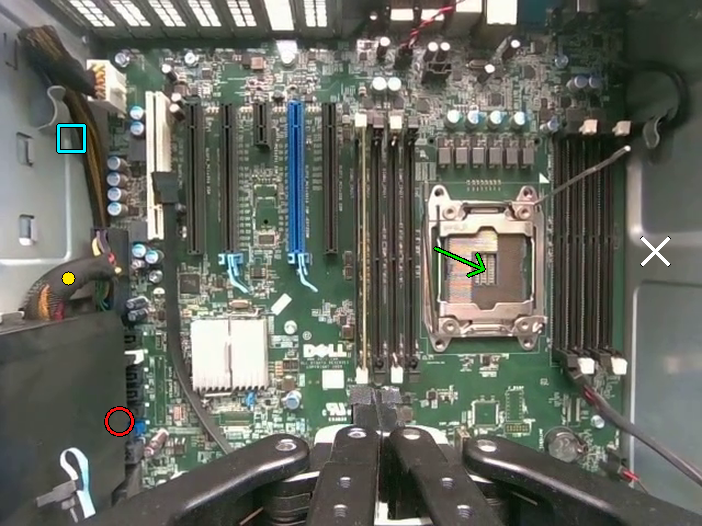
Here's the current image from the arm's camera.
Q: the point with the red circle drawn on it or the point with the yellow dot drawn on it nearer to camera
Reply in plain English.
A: In this photo, of the point with the red circle drawn on it and the point with the yellow dot drawn on it, the one closer to the camera is the point with the yellow dot drawn on it.
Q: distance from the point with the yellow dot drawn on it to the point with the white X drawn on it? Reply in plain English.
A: The point with the white X drawn on it lies at a distance from the point with the yellow dot drawn on it of about 31.6 cm.
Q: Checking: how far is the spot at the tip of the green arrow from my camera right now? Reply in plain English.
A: The z-distance from the camera to the spot at the tip of the green arrow is 27.0 cm.
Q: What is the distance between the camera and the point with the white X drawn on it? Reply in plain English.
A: From the lens, the point with the white X drawn on it is about 25.2 cm away.
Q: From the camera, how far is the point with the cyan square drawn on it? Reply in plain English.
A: The estimated depth of the point with the cyan square drawn on it from the camera is 24.0 cm.
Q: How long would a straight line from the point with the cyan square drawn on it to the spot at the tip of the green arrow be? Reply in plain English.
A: Going straight from the point with the cyan square drawn on it to the spot at the tip of the green arrow covers 25.2 cm.
